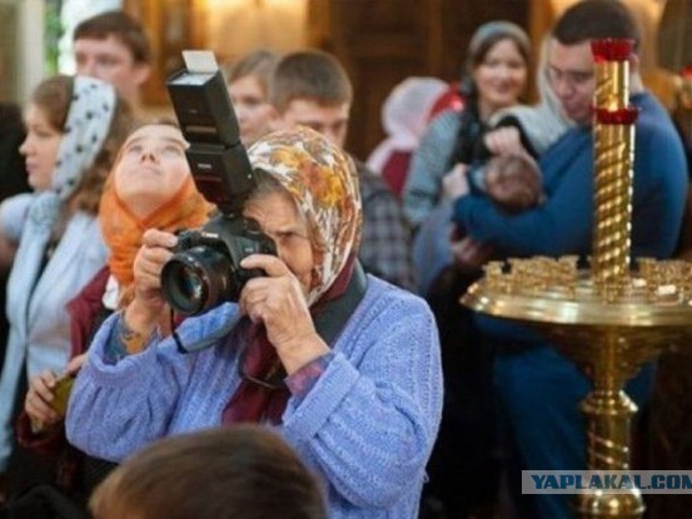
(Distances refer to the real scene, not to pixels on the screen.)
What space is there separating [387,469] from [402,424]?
61mm

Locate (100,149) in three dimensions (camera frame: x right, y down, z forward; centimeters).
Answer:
(-48, -22, 525)

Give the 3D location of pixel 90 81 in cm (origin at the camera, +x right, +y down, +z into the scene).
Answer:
(-52, -36, 543)

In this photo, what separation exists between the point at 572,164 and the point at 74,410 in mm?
2544

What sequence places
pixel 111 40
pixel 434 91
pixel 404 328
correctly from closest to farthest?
1. pixel 404 328
2. pixel 111 40
3. pixel 434 91

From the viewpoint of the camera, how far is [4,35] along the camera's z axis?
11.0 metres

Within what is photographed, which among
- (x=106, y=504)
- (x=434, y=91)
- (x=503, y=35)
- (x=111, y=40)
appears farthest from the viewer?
(x=434, y=91)

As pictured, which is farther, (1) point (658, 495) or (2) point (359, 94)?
(2) point (359, 94)

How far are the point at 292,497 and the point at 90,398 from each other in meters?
1.30

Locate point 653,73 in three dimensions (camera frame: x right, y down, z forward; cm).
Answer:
(135, -82, 1167)

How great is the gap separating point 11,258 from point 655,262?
6.66 feet

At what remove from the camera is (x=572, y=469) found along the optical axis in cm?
580

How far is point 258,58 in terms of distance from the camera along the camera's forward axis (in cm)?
723

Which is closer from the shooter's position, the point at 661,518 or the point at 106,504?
the point at 106,504

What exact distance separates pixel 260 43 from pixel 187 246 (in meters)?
11.3

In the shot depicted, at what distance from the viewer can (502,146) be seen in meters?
6.37

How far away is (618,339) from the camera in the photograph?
15.1ft

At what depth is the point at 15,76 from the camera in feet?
37.4

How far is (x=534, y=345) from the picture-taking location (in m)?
5.92

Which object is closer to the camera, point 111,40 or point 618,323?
point 618,323

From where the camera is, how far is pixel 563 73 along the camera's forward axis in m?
5.84

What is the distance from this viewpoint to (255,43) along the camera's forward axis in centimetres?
1453

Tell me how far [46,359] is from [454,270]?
1.76 m
